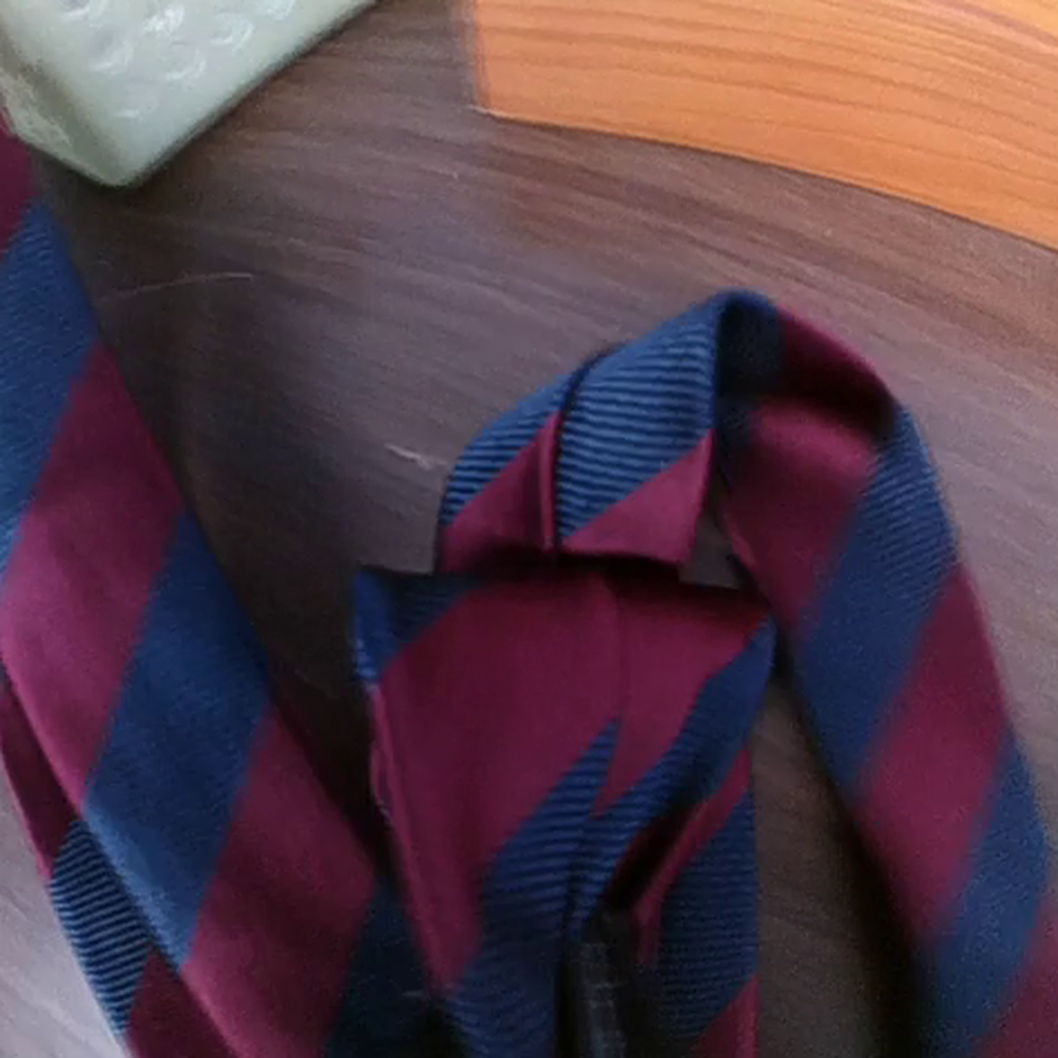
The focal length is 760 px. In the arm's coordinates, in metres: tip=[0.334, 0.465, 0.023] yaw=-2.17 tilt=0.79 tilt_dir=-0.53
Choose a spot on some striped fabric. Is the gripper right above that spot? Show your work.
Striped fabric: pixel (565, 693)
Spot straight below the gripper: (539, 937)
Error right in the picture ≈ 0.004 m
Error up in the picture ≈ 0.031 m
Picture right, in the arm's axes = (cos(yaw), sin(yaw)) = (cos(-2.17), sin(-2.17)) = (-0.564, -0.826)
Picture up, in the arm's axes = (-sin(yaw), cos(yaw)) = (0.826, -0.564)
Move = error right × picture right + error up × picture up = 0.004 × (-0.564, -0.826) + 0.031 × (0.826, -0.564) = (0.023, -0.021) m
New position = tip + move = (0.334, 0.465) + (0.023, -0.021) = (0.357, 0.444) m
Length of the move = √(0.023² + (-0.021)²) = 0.031 m
Lined up (within 0.02 m)? 0.031 ≥ 0.02, so no
